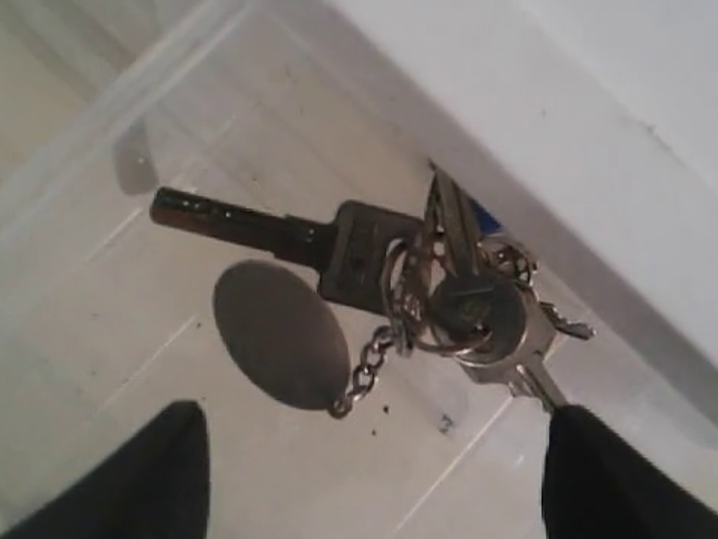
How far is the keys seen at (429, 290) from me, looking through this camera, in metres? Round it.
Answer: Approximately 0.16m
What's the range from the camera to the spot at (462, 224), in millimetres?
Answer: Approximately 156mm
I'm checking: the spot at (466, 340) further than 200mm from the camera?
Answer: No
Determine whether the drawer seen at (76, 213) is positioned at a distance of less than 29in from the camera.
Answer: Yes
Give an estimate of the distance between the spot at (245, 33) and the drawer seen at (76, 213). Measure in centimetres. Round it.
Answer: Approximately 10cm
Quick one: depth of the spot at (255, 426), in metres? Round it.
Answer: Approximately 0.31m
